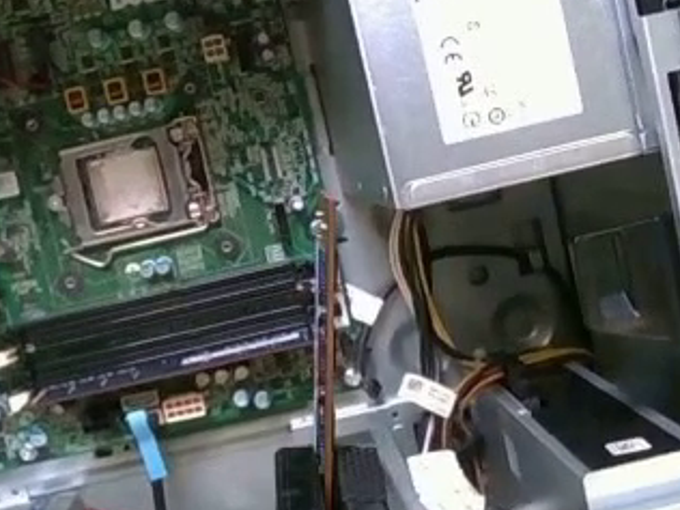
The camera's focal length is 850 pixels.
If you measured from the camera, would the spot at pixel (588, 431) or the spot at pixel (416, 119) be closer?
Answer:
spot at pixel (416, 119)
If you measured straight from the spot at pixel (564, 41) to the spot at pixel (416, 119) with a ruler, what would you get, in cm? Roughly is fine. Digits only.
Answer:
5
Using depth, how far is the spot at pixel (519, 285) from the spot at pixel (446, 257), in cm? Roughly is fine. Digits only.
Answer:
4
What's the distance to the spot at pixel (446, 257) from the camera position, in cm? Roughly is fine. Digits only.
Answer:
41
